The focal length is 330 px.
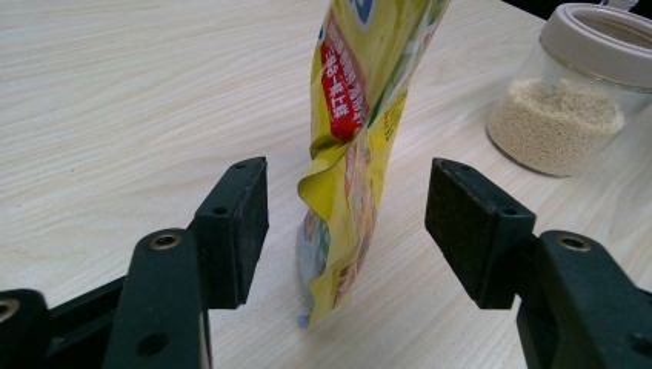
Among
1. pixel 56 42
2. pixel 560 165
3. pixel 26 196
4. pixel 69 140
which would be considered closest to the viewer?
pixel 26 196

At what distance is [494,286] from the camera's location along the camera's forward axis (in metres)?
0.081

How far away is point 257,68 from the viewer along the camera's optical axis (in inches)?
11.45

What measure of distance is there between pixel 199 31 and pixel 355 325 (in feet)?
0.996

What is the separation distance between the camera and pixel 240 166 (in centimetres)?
10.1

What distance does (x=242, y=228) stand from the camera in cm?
7.8

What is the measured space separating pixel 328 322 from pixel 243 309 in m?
0.040

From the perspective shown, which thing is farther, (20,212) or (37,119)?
(37,119)

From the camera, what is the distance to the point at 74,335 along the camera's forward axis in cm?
6.2

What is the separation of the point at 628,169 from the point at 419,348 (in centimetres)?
24.7

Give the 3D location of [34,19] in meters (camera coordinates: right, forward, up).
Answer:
(-0.259, 0.295, 0.147)

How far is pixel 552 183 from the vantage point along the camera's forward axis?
0.243 meters

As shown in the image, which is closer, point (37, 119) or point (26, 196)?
point (26, 196)

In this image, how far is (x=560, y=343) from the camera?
0.058 m

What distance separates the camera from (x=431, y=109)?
0.285m

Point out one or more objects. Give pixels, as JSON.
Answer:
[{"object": "pouch", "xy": [357, 146]}]

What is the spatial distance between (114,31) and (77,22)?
0.119 ft

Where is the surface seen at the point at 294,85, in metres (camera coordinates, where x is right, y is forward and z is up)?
(-0.026, 0.284, 0.085)
